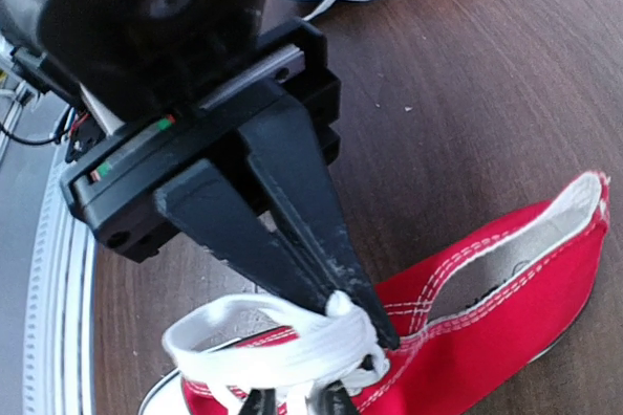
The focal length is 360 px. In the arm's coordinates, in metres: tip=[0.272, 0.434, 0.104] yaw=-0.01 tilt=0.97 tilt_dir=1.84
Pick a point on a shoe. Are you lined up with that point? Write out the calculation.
Shoe: at (477, 310)
Going straight down, the gripper lands at: (297, 395)
Error right in the image ≈ 0.057 m
Error up in the image ≈ 0.024 m
Image right, in the arm's axes = (cos(yaw), sin(yaw)) = (cos(-0.01), sin(-0.01)) = (1.000, -0.010)
Image up, in the arm's axes = (-sin(yaw), cos(yaw)) = (0.010, 1.000)
Move = error right × image right + error up × image up = 0.057 × (1.000, -0.010) + 0.024 × (0.010, 1.000) = (0.057, 0.023) m
Goal = tip + move = (0.272, 0.434) + (0.057, 0.023) = (0.329, 0.457) m
Length of the move = √(0.057² + 0.023²) = 0.061 m
Lined up (within 0.02 m)? 0.061 ≥ 0.02, so no
